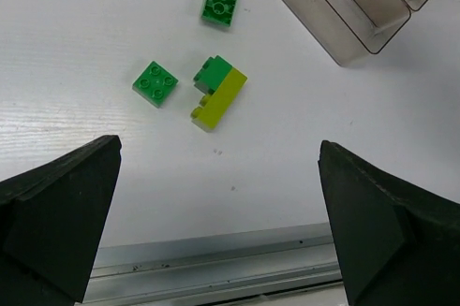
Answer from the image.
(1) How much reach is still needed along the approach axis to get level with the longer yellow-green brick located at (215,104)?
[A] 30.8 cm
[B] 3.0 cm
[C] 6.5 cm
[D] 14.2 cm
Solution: D
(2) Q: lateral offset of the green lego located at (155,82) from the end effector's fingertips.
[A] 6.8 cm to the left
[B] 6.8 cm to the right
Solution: A
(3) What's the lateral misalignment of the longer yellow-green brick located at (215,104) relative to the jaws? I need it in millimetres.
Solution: 12 mm to the left.
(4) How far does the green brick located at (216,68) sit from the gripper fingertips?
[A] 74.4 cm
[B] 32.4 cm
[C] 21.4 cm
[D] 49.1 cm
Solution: C
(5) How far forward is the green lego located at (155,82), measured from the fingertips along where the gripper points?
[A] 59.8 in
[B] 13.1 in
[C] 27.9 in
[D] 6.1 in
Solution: D
